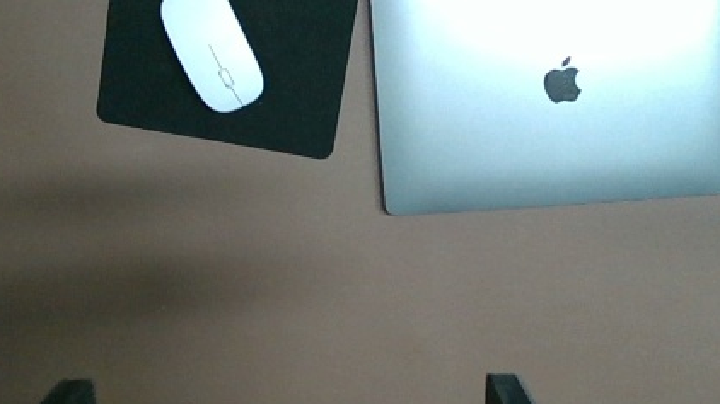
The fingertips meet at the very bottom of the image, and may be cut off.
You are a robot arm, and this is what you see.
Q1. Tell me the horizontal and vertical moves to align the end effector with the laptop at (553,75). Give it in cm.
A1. 18.9 right, 8.3 up

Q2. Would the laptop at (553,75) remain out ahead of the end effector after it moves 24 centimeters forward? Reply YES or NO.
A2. YES

